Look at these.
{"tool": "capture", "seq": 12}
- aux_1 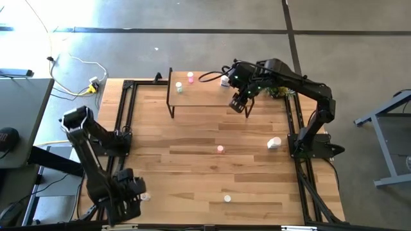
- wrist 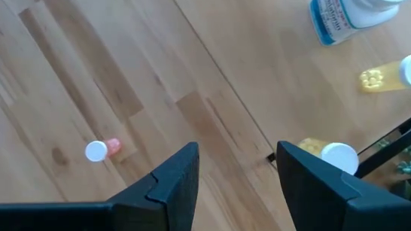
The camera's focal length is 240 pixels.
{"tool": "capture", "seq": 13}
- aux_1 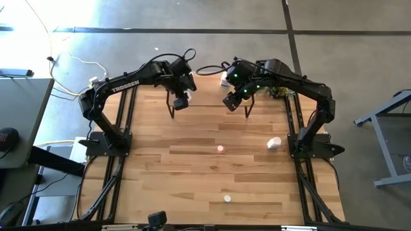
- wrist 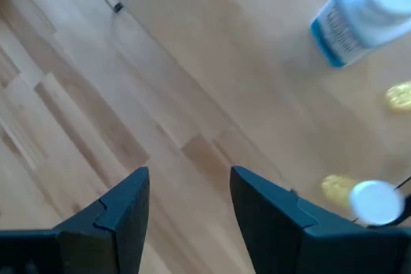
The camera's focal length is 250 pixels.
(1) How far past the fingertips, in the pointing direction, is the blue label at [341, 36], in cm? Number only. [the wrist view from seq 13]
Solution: 10.1
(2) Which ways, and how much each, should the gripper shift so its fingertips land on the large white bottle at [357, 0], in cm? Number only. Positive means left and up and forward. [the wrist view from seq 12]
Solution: -8.5, 6.8, 8.6
